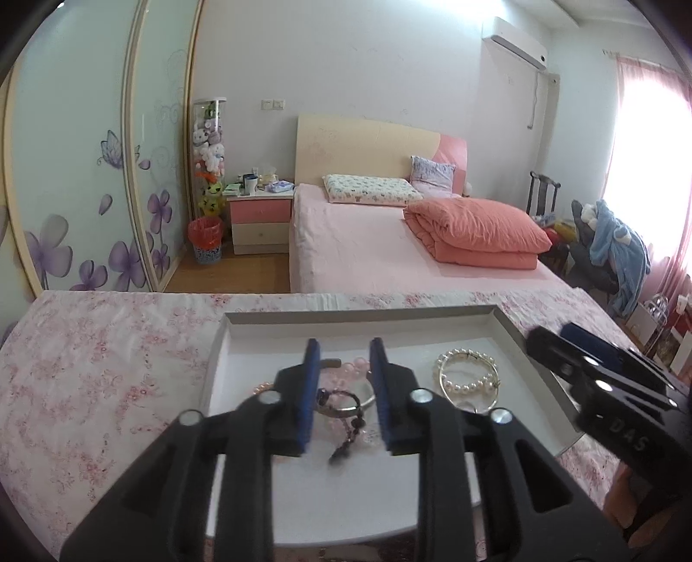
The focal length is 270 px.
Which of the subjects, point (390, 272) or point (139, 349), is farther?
point (390, 272)

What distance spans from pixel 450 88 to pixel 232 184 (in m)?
2.019

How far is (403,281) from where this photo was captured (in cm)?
98.8

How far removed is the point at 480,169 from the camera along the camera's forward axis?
2.219 m

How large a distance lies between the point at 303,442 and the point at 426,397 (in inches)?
1.58

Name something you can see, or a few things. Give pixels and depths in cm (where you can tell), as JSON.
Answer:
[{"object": "pearl bracelet", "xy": [469, 376]}, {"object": "nightstand", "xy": [260, 225], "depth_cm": 178.4}, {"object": "pink bed", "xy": [389, 242], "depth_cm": 125.5}, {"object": "red bin", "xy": [206, 240], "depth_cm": 164.0}, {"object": "white shallow tray", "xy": [359, 314], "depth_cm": 27.5}, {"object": "dark beaded bracelet", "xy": [358, 423]}]

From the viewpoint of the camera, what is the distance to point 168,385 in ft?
0.644

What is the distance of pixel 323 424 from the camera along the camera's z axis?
194mm

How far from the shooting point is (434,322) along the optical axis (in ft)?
0.969

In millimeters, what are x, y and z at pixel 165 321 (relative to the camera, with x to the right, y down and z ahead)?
(-217, 48, 265)

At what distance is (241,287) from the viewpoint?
5.114 feet

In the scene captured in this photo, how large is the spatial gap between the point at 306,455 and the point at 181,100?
219.5cm

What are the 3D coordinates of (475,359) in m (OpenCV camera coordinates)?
(0.143, 0.085, 0.259)

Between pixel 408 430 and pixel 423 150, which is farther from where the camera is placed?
pixel 423 150

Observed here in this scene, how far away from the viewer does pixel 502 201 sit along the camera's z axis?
2.459 metres

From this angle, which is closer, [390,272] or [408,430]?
[408,430]

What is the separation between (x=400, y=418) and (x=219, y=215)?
2056mm

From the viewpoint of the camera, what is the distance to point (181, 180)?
5.365ft
